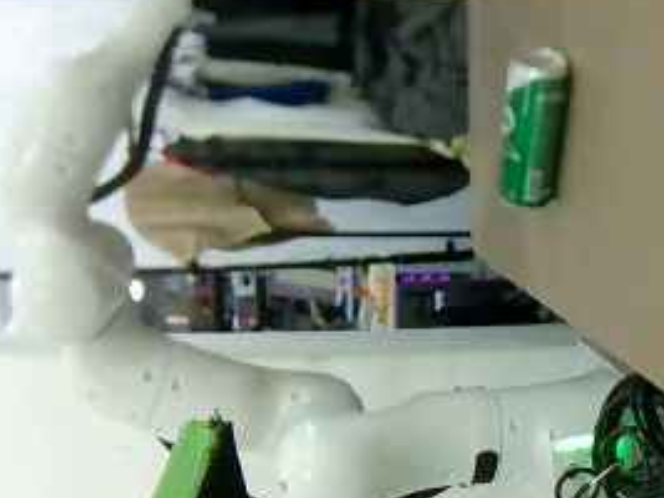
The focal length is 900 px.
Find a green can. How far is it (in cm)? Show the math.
Location: (540, 75)
Edge pixels: (532, 206), (537, 51)
Size in pixels = sqrt((537 - 532)^2 + (206 - 51)^2) = 155 px
Actual size: about 14.0 cm
Distance from the camera = focal length * actual size / size in pixels = 900 * 14.0 / 155 = 81.3 cm
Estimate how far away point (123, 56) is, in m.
0.852
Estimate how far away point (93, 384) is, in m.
0.831
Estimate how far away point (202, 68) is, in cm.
202.8
